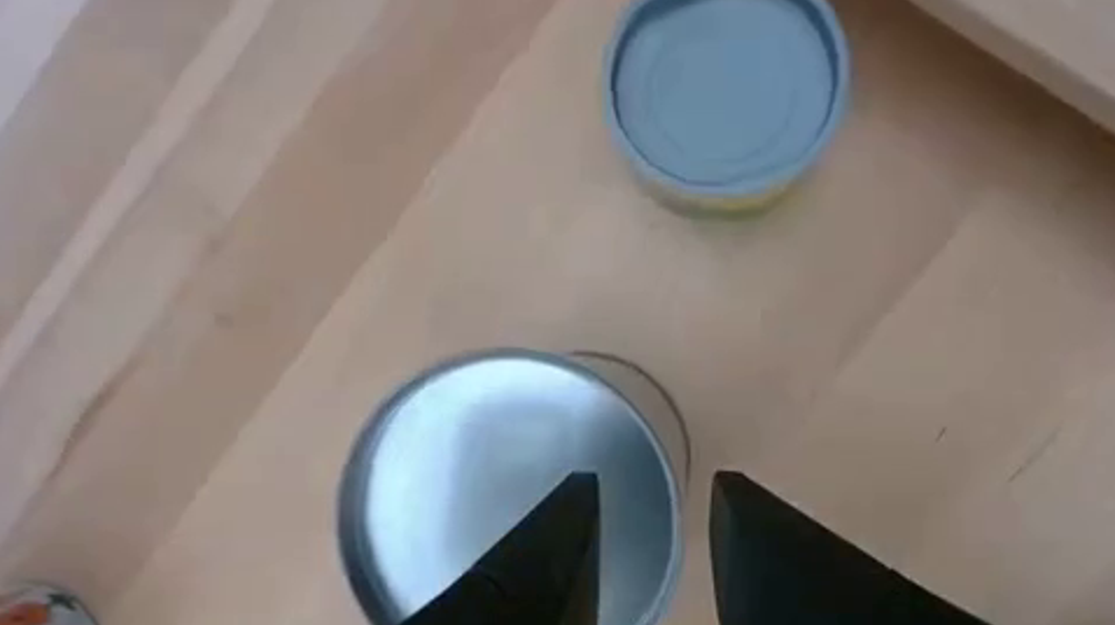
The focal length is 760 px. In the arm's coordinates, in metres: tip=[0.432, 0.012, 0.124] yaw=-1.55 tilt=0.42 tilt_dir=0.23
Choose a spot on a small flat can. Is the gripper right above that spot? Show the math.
Small flat can: at (726, 78)
Where the gripper would land: (651, 483)
Gap right in the image ≈ 0.020 m
Gap up in the image ≈ 0.105 m
Image right, in the arm's axes = (cos(yaw), sin(yaw)) = (cos(-1.55), sin(-1.55)) = (0.021, -1.000)
Image up, in the arm's axes = (-sin(yaw), cos(yaw)) = (1.000, 0.021)
Move = gap right × image right + gap up × image up = 0.020 × (0.021, -1.000) + 0.105 × (1.000, 0.021) = (0.105, -0.018) m
New position = tip + move = (0.432, 0.012) + (0.105, -0.018) = (0.537, -0.006) m
Length of the move = √(0.105² + (-0.018)²) = 0.107 m
Lined up (within 0.02 m)? 0.107 ≥ 0.02, so no
